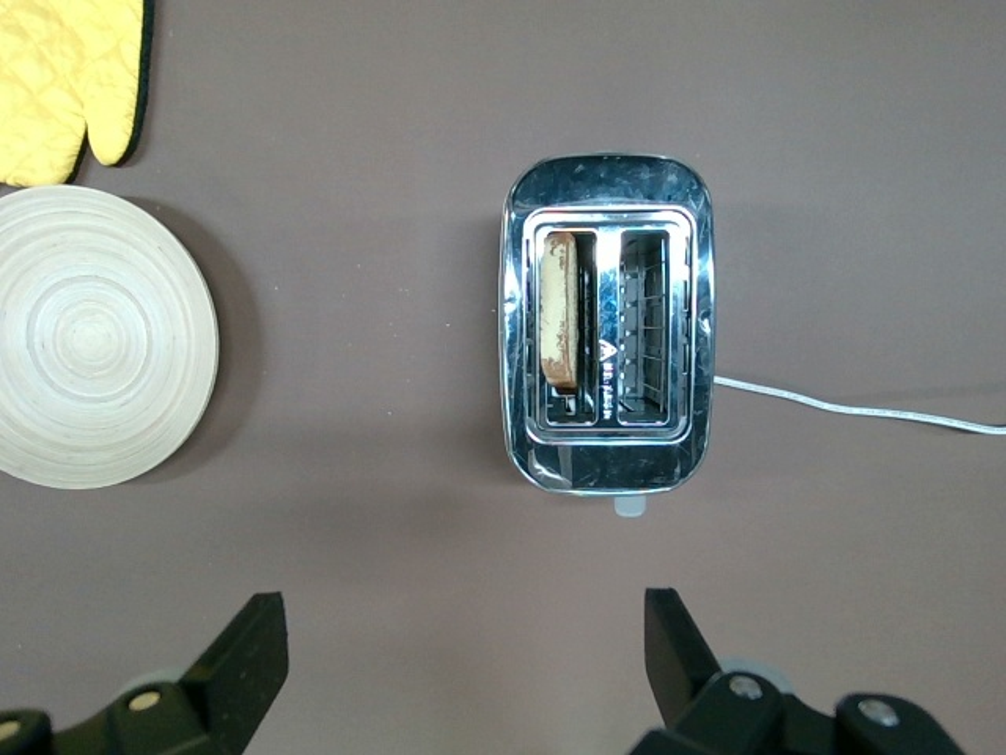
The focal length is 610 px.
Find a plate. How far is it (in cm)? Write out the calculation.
Pixel: (110, 342)
Opposite edges: (109, 195), (109, 485)
Apparent size = 485 − 195 = 290 px
Actual size ≈ 29.2 cm
Depth = focal length × actual size ÷ apparent size = 610 × 29.2 ÷ 290 = 61.4 cm
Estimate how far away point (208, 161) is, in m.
0.619
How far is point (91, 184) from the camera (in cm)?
62.6
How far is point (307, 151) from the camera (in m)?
0.613
